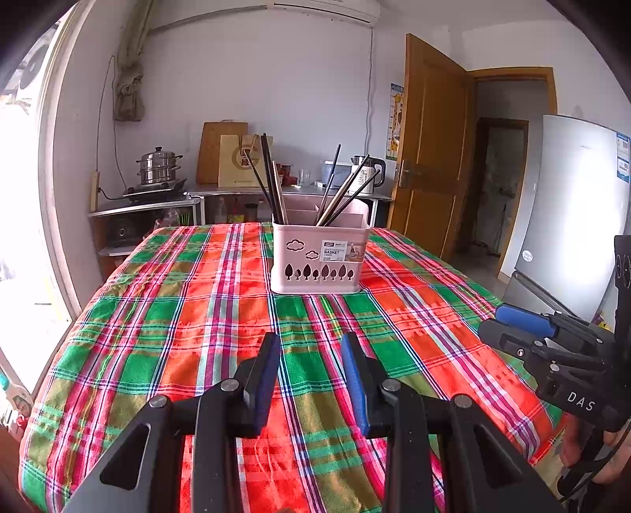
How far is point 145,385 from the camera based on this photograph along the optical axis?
185mm

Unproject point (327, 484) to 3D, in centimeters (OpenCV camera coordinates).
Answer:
(1.1, 15.8, 13.3)

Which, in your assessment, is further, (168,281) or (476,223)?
(476,223)

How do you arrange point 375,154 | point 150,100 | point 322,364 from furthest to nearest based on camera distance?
point 375,154 → point 150,100 → point 322,364

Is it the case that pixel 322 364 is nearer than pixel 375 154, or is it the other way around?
pixel 322 364

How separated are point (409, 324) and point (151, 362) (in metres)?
0.338

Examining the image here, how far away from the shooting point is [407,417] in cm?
6.2

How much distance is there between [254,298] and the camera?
346mm

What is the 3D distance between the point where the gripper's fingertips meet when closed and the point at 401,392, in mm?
65

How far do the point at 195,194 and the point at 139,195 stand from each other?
0.349 metres

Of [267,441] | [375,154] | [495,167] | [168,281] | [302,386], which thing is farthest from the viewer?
[495,167]

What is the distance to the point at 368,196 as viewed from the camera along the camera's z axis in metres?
1.331

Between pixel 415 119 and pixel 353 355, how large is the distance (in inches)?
64.10

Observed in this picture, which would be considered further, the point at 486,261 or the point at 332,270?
the point at 486,261

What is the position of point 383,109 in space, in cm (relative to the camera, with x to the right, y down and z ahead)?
(55.3, -131.1, 151.5)

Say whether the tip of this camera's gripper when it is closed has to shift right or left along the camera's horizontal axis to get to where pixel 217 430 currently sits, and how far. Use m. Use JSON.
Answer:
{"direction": "left", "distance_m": 0.027}

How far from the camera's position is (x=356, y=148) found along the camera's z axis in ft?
5.360

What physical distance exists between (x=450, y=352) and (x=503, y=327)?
0.173 metres

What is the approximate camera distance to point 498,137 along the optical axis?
2170mm

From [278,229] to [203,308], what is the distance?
0.152 meters

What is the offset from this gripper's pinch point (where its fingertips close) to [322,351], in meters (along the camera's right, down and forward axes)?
(0.011, 0.052, 0.140)

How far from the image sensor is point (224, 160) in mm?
1216

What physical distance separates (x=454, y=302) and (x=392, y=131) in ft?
5.834

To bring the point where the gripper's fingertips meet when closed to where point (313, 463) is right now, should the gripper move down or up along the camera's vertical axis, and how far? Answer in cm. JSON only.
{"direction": "down", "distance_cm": 11.4}

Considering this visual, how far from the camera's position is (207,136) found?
1.311 metres

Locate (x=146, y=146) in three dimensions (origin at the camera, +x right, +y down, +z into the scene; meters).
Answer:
(-1.158, -0.901, 1.208)

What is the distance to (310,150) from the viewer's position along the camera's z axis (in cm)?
156.7
